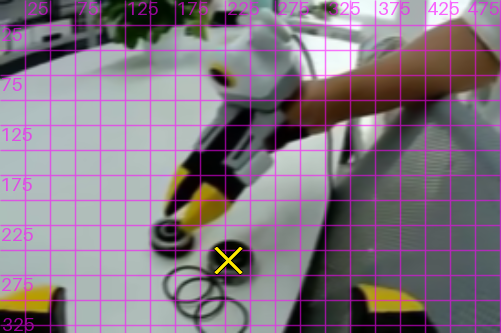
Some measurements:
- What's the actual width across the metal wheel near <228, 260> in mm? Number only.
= 41
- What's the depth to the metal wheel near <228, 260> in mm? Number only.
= 253
